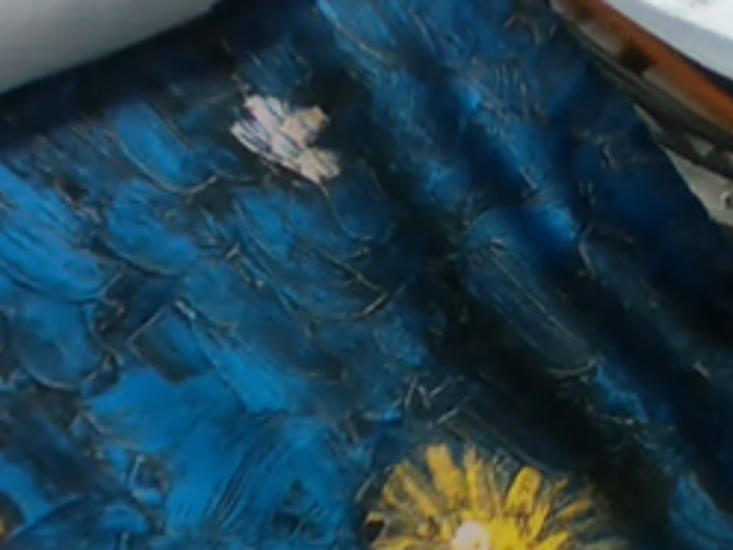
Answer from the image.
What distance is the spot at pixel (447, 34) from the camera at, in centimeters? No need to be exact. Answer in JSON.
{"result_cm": 34}
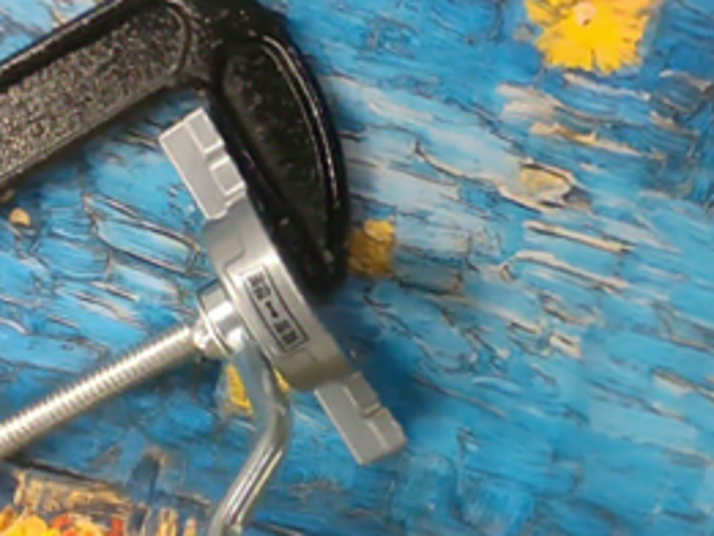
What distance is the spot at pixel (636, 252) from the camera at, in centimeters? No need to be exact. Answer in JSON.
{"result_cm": 48}
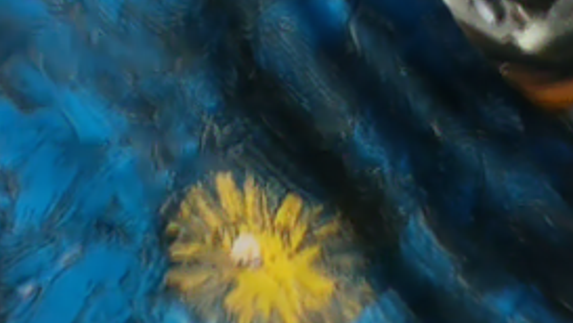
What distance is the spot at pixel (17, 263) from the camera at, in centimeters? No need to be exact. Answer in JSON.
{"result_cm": 28}
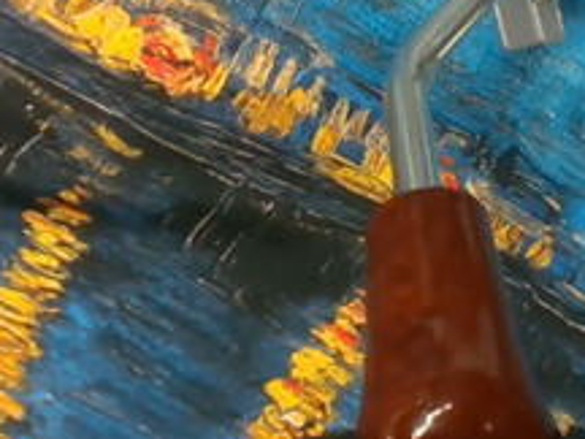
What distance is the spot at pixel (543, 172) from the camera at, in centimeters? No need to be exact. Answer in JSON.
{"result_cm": 45}
